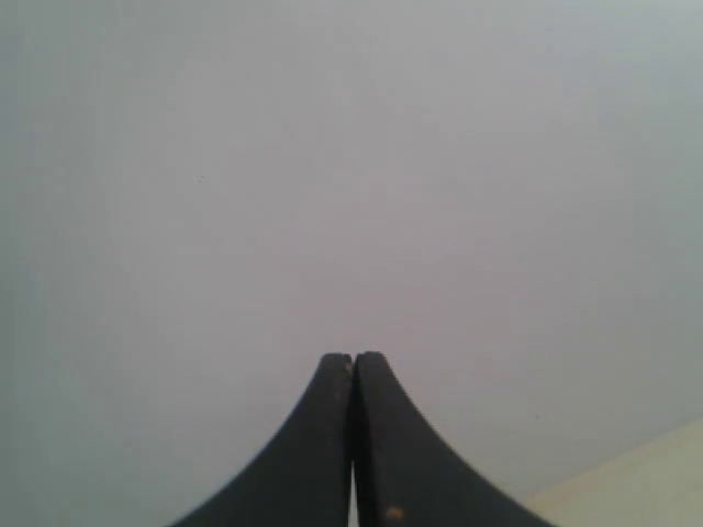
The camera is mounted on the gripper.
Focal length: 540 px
From the camera, how far is point x=220, y=356 (millimeters)?
approximately 662 mm
What depth does the camera see the tabletop @ x=649, y=483 at (millimeters)?
approximately 581 mm
depth from camera for point x=325, y=491
(in millimeters)
approximately 68 mm
How far is point x=333, y=288 to the tabletop @ x=649, y=483 (millimeters)?
approximately 399 mm
What depth does the camera see point x=260, y=210 at (millimeters)?
approximately 633 mm
